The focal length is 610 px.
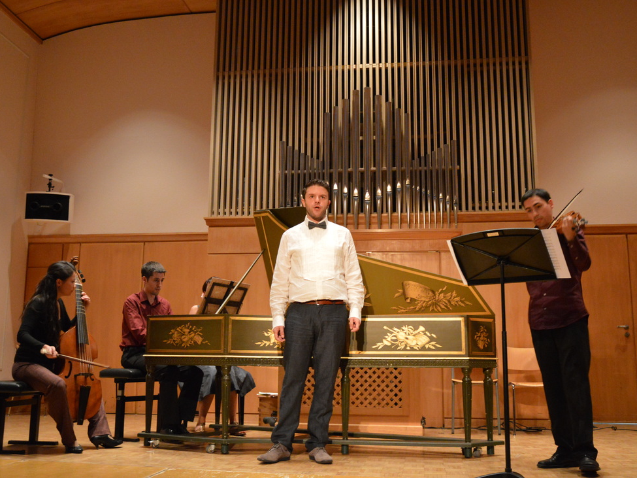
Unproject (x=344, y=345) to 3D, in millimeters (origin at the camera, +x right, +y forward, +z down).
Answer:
(160, 3706, 651)

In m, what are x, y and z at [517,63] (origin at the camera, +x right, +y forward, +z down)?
(2.11, 6.42, -1.86)

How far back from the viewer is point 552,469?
3.28 m

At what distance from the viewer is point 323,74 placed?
22.4 feet

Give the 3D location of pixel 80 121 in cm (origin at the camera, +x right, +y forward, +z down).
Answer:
(-305, 776, -149)

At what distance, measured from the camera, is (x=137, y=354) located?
4.49 m

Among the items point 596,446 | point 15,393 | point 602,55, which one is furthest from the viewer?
point 602,55

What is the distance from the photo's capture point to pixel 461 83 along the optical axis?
651 cm

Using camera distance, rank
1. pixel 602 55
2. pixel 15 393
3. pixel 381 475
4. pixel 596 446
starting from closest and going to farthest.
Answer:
pixel 381 475, pixel 15 393, pixel 596 446, pixel 602 55

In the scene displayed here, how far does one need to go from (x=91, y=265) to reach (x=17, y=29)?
3.13 m

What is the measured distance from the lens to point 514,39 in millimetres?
6523

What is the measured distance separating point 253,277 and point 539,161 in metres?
3.41

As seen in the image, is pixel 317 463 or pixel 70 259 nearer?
pixel 317 463

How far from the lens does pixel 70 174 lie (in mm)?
7664

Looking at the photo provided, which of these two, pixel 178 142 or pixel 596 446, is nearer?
pixel 596 446

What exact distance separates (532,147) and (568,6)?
6.48 feet

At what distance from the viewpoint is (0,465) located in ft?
9.78

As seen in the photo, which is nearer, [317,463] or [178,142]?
[317,463]

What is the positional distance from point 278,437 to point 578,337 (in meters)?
1.75

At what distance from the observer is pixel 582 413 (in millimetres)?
3196

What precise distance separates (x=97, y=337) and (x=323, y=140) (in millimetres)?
3422

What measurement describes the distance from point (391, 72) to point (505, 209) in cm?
195

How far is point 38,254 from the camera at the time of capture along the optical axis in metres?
7.44
